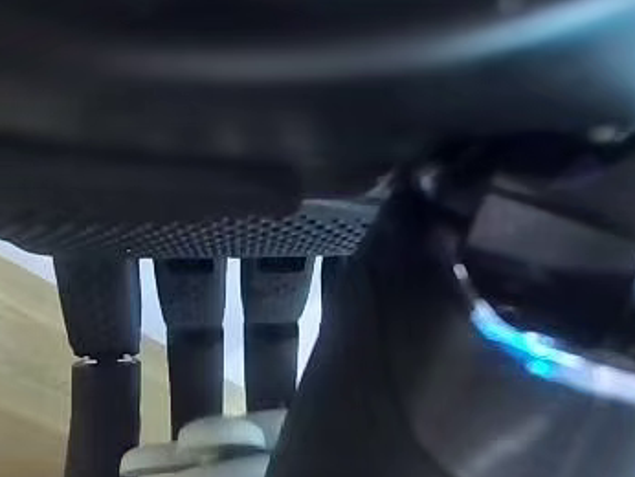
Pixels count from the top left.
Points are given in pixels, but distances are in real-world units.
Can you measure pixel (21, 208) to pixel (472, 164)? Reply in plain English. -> It's about 1.9in.
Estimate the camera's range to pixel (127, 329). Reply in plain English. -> Roughly 4.5in.
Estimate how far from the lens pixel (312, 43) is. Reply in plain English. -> It's roughly 2.1in from the lens.
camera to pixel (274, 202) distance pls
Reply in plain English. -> Around 2.5in.
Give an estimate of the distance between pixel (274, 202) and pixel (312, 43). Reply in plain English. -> Somewhere around 0.7in.
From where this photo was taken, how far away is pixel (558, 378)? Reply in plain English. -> Somewhere near 2.1in.
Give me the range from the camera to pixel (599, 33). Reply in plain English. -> I'd say 2.1in.
